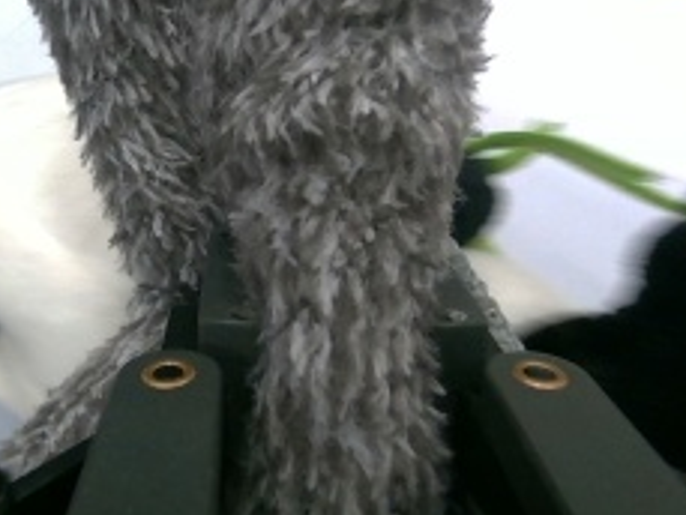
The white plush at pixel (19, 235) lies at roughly 15.4 cm from the camera.
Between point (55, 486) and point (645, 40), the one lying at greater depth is point (645, 40).
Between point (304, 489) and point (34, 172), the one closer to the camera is point (304, 489).
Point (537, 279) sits 25.9 cm from the camera.
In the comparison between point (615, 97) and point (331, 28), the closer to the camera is point (331, 28).
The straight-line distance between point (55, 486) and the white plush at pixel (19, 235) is 10.7 cm.
